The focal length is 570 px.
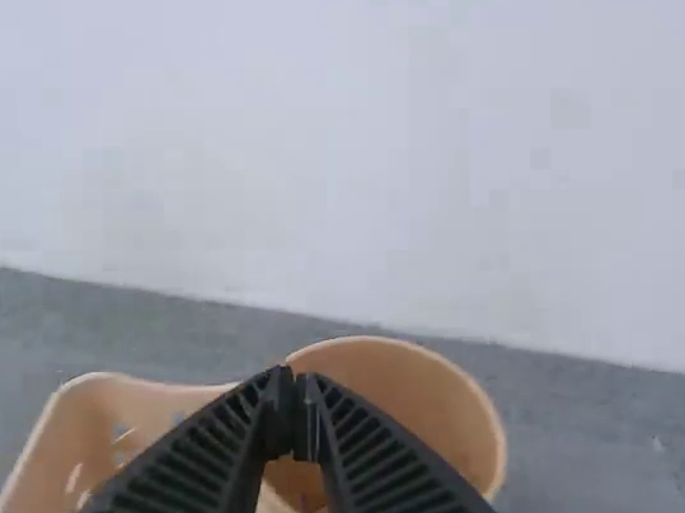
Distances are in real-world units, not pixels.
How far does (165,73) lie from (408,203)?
19.7 centimetres

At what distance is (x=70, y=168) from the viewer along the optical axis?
45.5 cm

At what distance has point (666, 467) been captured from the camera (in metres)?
0.385

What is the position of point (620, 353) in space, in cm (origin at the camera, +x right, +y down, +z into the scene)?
(23.0, 8.0, 47.4)

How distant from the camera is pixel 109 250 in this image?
1.644ft

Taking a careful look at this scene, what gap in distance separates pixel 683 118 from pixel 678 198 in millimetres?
62

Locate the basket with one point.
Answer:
(79,429)

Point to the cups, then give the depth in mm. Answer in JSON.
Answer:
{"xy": [428, 403], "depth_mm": 199}

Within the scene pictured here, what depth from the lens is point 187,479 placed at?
0.089 meters

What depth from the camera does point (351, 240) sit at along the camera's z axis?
466 millimetres

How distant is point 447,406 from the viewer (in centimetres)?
19.5

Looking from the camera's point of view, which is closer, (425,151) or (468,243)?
(425,151)

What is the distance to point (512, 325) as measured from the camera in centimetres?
49.1

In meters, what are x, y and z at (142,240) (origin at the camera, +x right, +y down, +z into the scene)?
(-0.171, -0.014, 0.490)

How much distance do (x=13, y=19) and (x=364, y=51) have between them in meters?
0.238

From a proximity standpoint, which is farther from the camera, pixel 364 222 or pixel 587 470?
pixel 364 222

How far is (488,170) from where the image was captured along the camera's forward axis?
419 mm

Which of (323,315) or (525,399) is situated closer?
(525,399)

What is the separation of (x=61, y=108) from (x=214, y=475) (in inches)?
16.08
